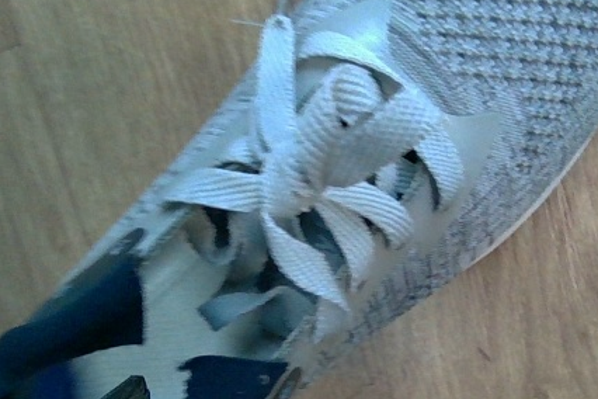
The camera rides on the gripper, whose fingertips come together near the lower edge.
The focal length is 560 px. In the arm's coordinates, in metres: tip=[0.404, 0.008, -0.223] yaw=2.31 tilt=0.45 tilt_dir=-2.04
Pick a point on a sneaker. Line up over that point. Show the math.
Sneaker: pixel (476, 55)
Going straight down, the gripper lands at: (406, 302)
Offset right in the image ≈ 0.017 m
Offset up in the image ≈ 0.069 m
Image right, in the arm's axes = (cos(yaw), sin(yaw)) = (cos(2.31), sin(2.31)) = (-0.674, 0.739)
Image up, in the arm's axes = (-sin(yaw), cos(yaw)) = (-0.739, -0.674)
Move = offset right * image right + offset up * image up = 0.017 * (-0.674, 0.739) + 0.069 * (-0.739, -0.674) = (-0.062, -0.034) m
Target = tip + move = (0.404, 0.008) + (-0.062, -0.034) = (0.342, -0.026) m
Length of the move = sqrt((-0.062)^2 + (-0.034)^2) = 0.071 m
Lined up to begin with (within 0.02 m)? 0.071 >= 0.02, so no
